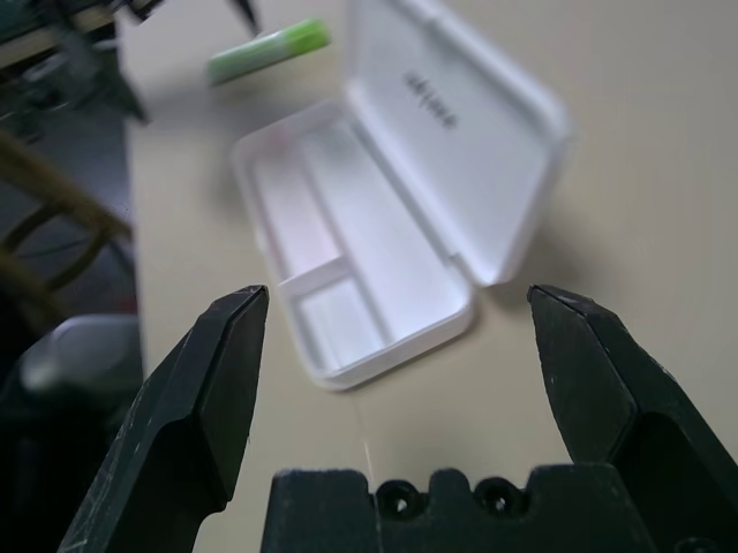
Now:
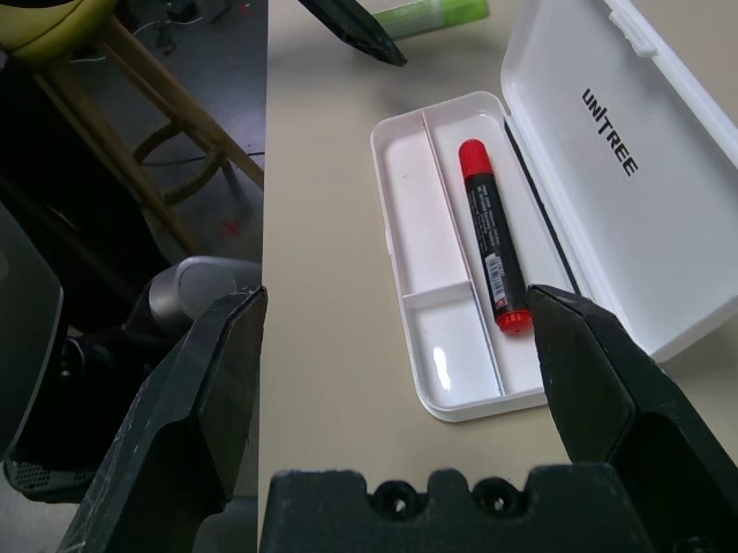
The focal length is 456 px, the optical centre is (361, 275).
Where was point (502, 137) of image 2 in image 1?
[352, 137]
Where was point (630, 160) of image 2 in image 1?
[449, 118]
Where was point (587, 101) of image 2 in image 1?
[408, 82]
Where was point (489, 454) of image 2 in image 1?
[383, 407]
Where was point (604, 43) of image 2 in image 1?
[407, 29]
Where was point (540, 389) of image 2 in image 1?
[416, 333]
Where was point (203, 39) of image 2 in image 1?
[72, 124]
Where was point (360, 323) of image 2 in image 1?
hidden
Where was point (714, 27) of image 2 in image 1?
[505, 32]
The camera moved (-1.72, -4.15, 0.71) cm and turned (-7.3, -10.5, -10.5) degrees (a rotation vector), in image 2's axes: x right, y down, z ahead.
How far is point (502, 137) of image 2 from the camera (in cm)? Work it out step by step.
In image 1: (352, 137)
Lens distortion: small
Corrected for the turn = (352, 137) rotated by (7.3, 10.5, 10.5) degrees = (470, 76)
Disparity in y = 76 − 137 = -61 px
Pixels from centre = 76 − 275 = -199 px
Depth = (focal length × move down − pixels from centre × move ahead) ÷ disparity = (456 × (-4.15) − (-199) × 0.71) ÷ (-61) = (-1892.4 − (-141.29)) ÷ (-61) = -1751.11 ÷ (-61) = 28.7 cm
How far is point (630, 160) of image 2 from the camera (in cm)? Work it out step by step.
In image 1: (449, 118)
Lens distortion: small
Corrected for the turn = (449, 118) rotated by (7.3, 10.5, 10.5) degrees = (584, 67)
Disparity in y = 67 − 160 = -93 px
Pixels from centre = 67 − 275 = -208 px
Depth = (focal length × move down − pixels from centre × move ahead) ÷ disparity = (456 × (-4.15) − (-208) × 0.71) ÷ (-93) = (-1892.4 − (-147.68)) ÷ (-93) = -1744.72 ÷ (-93) = 18.8 cm
